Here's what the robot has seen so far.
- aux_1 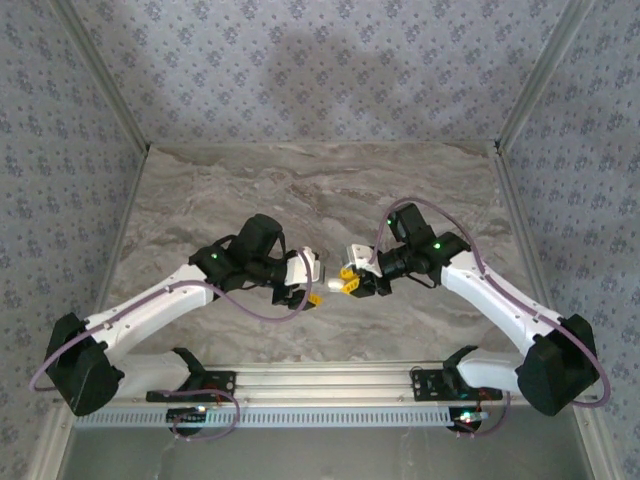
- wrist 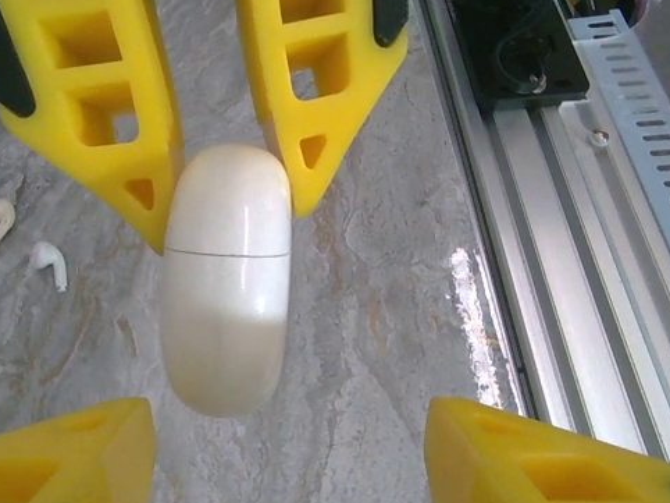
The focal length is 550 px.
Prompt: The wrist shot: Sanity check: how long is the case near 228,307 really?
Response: 44 millimeters

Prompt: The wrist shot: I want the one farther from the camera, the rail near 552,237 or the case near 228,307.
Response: The rail

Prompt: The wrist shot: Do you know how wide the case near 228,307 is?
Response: 20 millimeters

